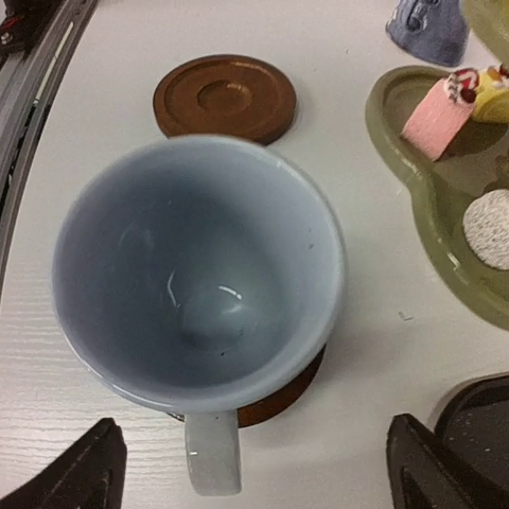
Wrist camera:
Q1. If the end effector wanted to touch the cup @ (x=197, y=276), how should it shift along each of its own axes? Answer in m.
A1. left: 0.024, up: 0.012 and forward: 0.073

